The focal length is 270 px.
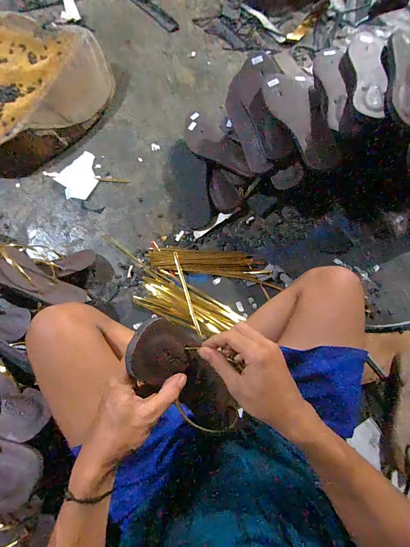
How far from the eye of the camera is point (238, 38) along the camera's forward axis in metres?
0.884

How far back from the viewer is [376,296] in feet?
2.098

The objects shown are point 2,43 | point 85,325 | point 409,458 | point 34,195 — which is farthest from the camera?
point 2,43

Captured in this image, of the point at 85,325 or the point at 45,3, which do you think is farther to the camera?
the point at 45,3

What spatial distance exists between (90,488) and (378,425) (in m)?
0.565

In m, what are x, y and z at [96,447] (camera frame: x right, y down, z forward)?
(-0.110, 0.175, 0.273)

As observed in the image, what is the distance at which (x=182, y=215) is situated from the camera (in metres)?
0.704

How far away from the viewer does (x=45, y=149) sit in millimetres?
707

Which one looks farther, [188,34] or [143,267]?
[188,34]

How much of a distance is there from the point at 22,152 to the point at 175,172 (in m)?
0.394

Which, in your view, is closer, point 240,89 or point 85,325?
point 85,325

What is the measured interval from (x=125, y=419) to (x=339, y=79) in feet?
2.273

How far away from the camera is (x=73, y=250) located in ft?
2.210

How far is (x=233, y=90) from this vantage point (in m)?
0.614

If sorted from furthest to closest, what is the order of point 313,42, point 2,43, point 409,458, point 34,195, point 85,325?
point 313,42 > point 2,43 > point 34,195 > point 409,458 > point 85,325

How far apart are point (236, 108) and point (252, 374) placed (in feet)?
1.943

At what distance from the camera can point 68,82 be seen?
700 millimetres

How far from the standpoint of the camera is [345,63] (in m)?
0.550

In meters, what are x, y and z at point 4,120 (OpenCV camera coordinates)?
(-0.508, -0.386, 0.684)

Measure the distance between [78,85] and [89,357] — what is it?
71.7 cm

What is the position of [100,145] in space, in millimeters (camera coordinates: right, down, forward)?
(-294, -358, 758)

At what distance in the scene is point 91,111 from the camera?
758mm

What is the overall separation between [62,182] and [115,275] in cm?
30.0
